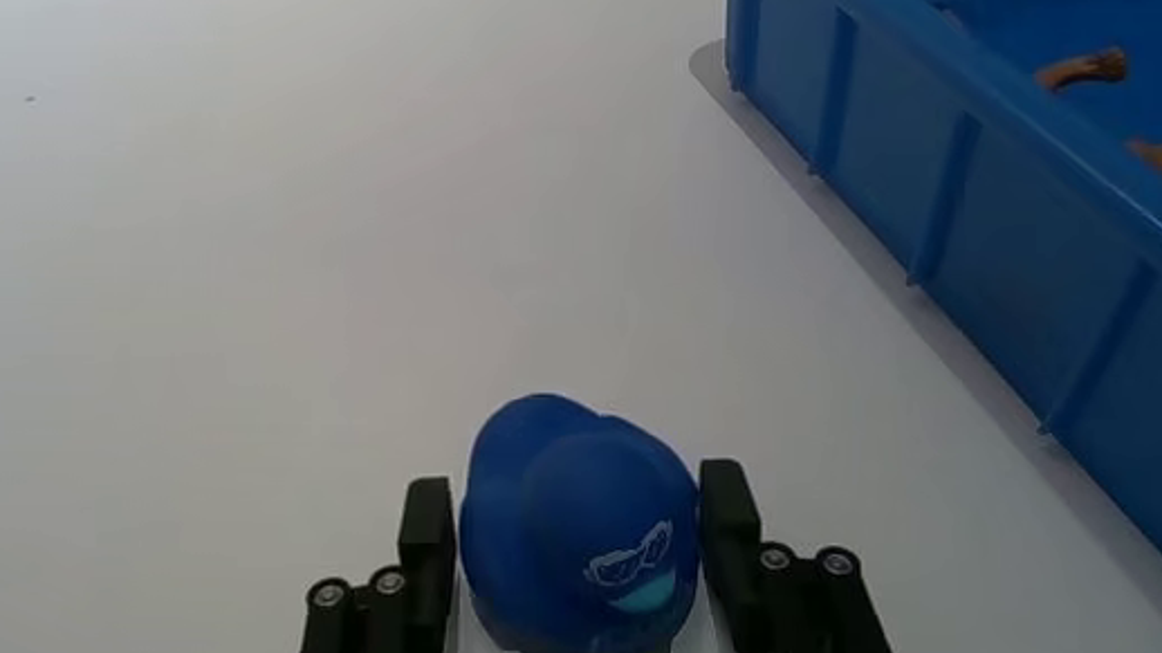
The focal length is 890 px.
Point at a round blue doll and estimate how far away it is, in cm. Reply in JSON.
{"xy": [582, 535], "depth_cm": 14.4}
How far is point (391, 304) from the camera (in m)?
0.229
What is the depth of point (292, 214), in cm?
25.6
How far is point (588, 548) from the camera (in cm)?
14.4
